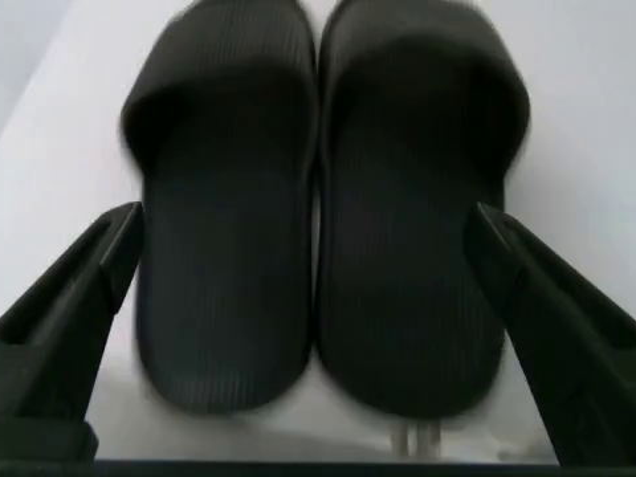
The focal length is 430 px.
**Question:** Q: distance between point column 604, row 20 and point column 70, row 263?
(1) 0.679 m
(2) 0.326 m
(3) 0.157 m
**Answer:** 2

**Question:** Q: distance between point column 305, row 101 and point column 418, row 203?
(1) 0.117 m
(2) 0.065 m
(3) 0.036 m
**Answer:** 2

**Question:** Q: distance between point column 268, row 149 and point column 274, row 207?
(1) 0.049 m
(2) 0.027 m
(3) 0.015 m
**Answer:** 2

